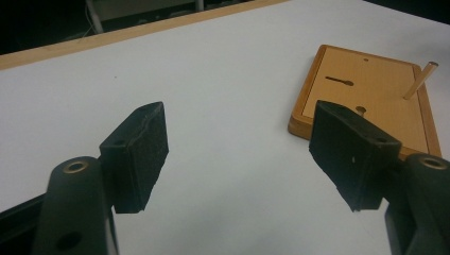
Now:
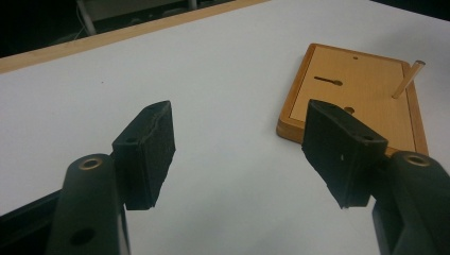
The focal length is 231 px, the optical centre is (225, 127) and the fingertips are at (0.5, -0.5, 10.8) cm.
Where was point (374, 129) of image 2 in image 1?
[386, 130]
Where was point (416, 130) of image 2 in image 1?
[428, 130]
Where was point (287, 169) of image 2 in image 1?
[298, 166]
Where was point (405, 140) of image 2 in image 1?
[418, 141]
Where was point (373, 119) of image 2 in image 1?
[384, 119]
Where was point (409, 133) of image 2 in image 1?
[421, 133]
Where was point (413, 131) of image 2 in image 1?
[425, 131]
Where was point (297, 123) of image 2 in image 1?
[310, 121]
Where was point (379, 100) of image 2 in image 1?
[390, 101]
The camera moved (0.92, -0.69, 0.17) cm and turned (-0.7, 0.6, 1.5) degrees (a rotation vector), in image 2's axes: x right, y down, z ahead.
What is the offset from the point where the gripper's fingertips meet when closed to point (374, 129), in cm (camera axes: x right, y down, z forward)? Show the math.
In image 1: (386, 130)
Lens distortion: small
Without the rotation = (386, 130) rotated by (0.7, -0.6, -1.5) degrees = (382, 123)
Parallax in x = 382 − 374 = 8 px, too small to triangulate
Estimated depth ≈ 21.0 cm
Right of the camera ≈ 13.7 cm
Down from the camera ≈ 0.1 cm
Offset = (right, down, depth) − fingertips = (13.7, 0.1, 21.0) − (0.5, -0.5, 10.8) = (13.2, 0.6, 10.2) cm
Is that point where the fingertips would close? no
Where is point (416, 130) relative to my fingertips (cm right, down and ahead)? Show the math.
In image 1: (428, 130)
Lens distortion: small
Without the rotation = (428, 130) rotated by (0.7, -0.6, -1.5) degrees = (424, 122)
Parallax in x = 424 − 416 = 8 px, too small to triangulate
Estimated depth ≈ 20.9 cm
Right of the camera ≈ 17.5 cm
Down from the camera ≈ 0.2 cm
Offset = (right, down, depth) − fingertips = (17.5, 0.2, 20.9) − (0.5, -0.5, 10.8) = (17.0, 0.7, 10.1) cm
Is that point where the fingertips would close? no
